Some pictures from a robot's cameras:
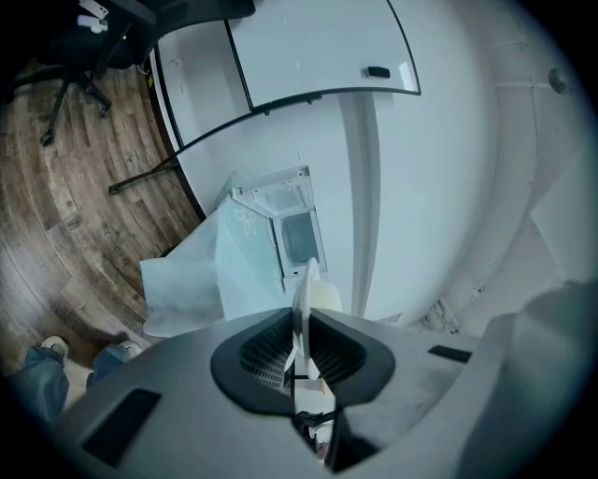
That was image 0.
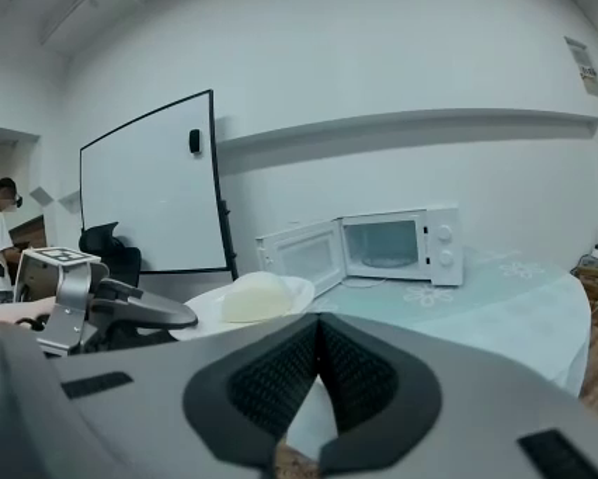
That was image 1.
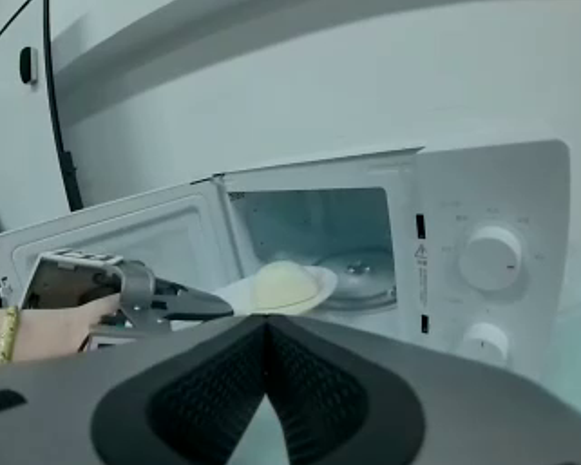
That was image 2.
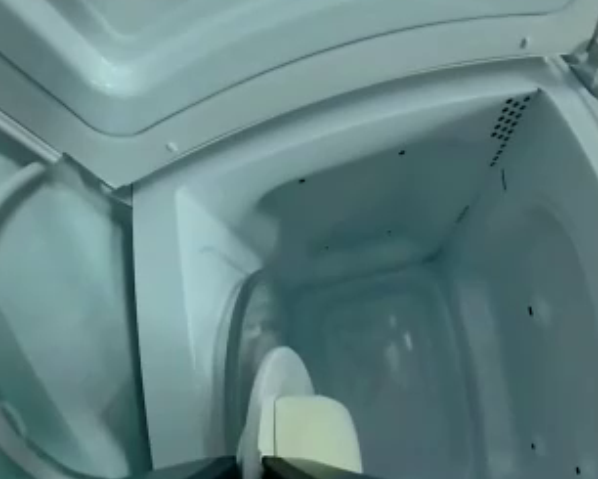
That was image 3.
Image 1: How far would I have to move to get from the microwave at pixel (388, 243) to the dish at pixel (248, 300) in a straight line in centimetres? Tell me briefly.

I get 76.9 cm.

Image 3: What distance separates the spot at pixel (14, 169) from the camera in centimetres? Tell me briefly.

I'd estimate 9.2 cm.

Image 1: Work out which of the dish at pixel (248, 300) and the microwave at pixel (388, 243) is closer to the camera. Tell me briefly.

Should be the dish.

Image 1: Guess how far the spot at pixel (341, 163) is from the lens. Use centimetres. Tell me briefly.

Roughly 111.0 cm from the viewpoint.

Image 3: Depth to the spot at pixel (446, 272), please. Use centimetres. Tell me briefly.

Maybe 32.1 cm.

